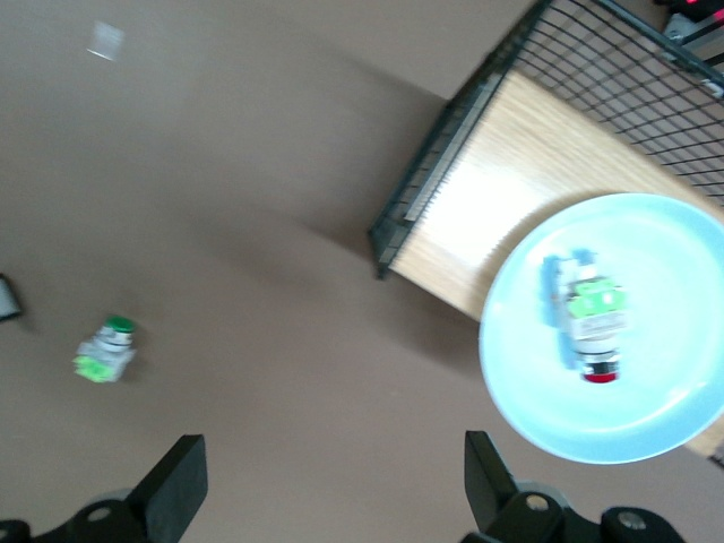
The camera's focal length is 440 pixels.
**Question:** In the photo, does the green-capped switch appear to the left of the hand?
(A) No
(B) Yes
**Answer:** (B)

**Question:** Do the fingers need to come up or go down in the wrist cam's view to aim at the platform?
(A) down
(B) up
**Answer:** (B)

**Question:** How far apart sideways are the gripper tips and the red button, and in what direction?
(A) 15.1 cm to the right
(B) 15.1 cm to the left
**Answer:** (A)

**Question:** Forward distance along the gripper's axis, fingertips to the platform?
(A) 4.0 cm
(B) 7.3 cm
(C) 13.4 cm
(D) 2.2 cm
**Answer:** (C)

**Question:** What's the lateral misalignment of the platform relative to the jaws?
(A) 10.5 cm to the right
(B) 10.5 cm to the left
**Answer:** (A)

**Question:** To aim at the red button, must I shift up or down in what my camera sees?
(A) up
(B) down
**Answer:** (A)

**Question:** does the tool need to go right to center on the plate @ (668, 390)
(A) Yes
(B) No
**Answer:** (A)

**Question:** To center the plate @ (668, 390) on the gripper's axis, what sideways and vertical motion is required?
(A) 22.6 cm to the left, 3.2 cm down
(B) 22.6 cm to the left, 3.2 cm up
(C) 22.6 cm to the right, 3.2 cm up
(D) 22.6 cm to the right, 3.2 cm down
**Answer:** (D)

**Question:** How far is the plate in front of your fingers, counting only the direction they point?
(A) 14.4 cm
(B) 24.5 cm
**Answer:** (A)

